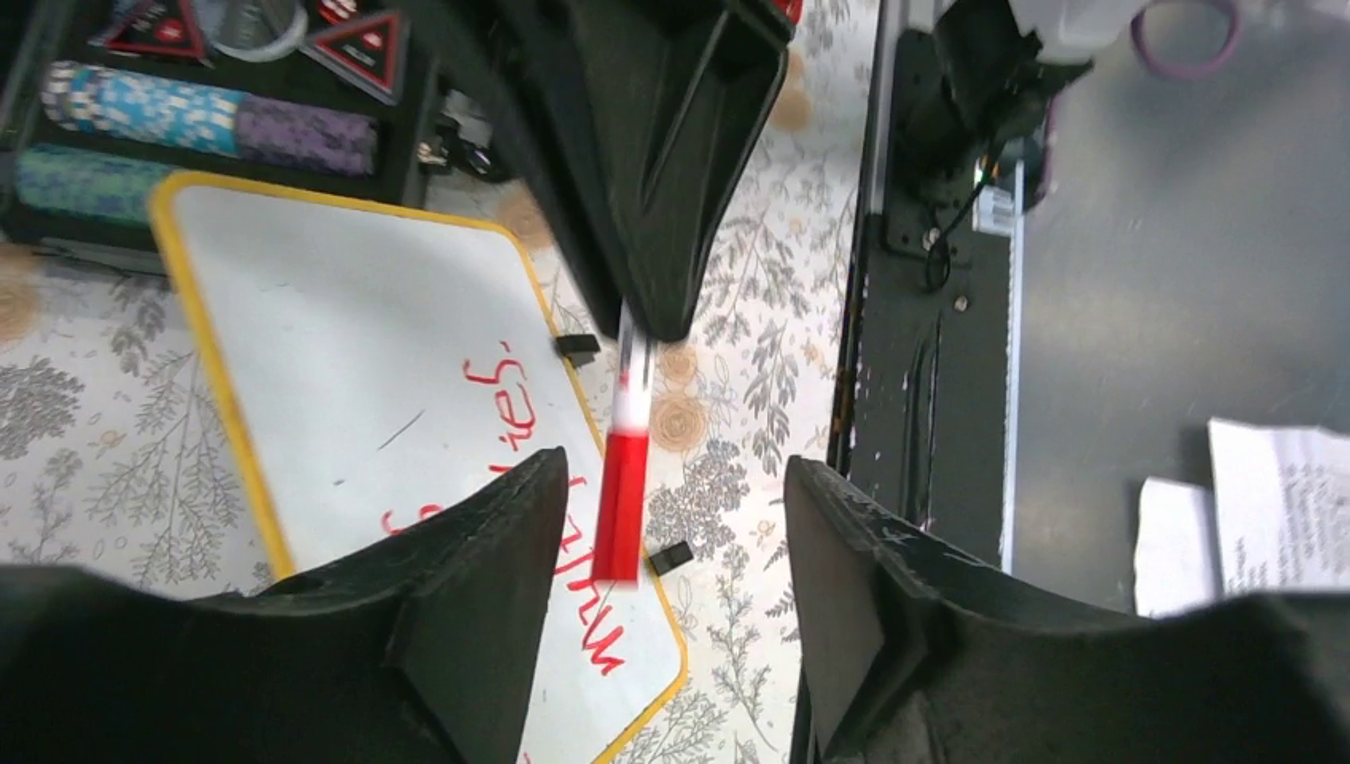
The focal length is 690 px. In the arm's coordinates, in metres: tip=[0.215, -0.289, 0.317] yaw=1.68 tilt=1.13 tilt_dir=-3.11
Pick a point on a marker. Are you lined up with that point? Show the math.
Marker: pixel (616, 564)
Where the gripper would land if lowered vertically: (653, 487)
Error right in the image ~ -0.009 m
Error up in the image ~ -0.019 m
Image right, in the arm's axes = (cos(yaw), sin(yaw)) = (cos(1.68), sin(1.68)) = (-0.109, 0.994)
Image up, in the arm's axes = (-sin(yaw), cos(yaw)) = (-0.994, -0.109)
Move = error right * image right + error up * image up = -0.009 * (-0.109, 0.994) + (-0.019) * (-0.994, -0.109) = (0.020, -0.007) m
New position = tip + move = (0.215, -0.289) + (0.020, -0.007) = (0.235, -0.296) m
Length of the move = sqrt(0.020**2 + (-0.007)**2) = 0.021 m
Lined up (within 0.02 m)? 0.021 >= 0.02, so no
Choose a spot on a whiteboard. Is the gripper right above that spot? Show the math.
Whiteboard: pixel (395, 385)
Where the gripper would land if lowered vertically: (653, 487)
Error right in the image ~ -0.100 m
Error up in the image ~ 0.059 m
Image right, in the arm's axes = (cos(yaw), sin(yaw)) = (cos(1.68), sin(1.68)) = (-0.109, 0.994)
Image up, in the arm's axes = (-sin(yaw), cos(yaw)) = (-0.994, -0.109)
Move = error right * image right + error up * image up = -0.100 * (-0.109, 0.994) + 0.059 * (-0.994, -0.109) = (-0.048, -0.106) m
New position = tip + move = (0.215, -0.289) + (-0.048, -0.106) = (0.167, -0.395) m
Length of the move = sqrt((-0.048)**2 + (-0.106)**2) = 0.116 m
Lined up (within 0.02 m)? 0.116 >= 0.02, so no
